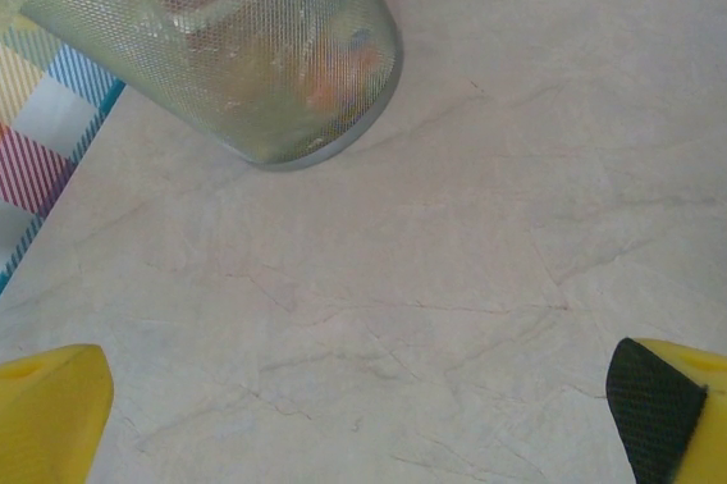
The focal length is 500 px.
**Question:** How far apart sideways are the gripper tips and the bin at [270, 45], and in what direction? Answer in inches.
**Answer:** 2.3 inches left

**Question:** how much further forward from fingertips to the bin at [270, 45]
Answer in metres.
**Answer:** 0.287 metres

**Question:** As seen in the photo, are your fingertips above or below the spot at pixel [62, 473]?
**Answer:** above

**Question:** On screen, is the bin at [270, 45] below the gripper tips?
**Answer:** no

